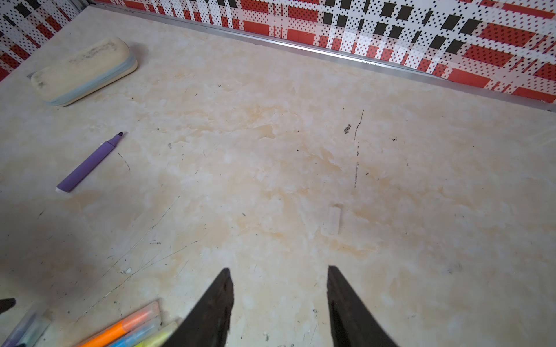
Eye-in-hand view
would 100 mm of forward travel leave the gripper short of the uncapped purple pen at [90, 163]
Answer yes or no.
Yes
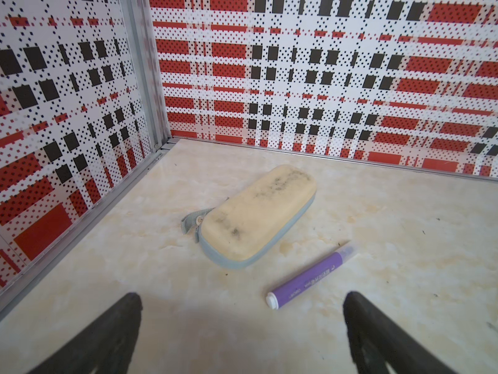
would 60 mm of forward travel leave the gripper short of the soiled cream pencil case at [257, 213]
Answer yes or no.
Yes
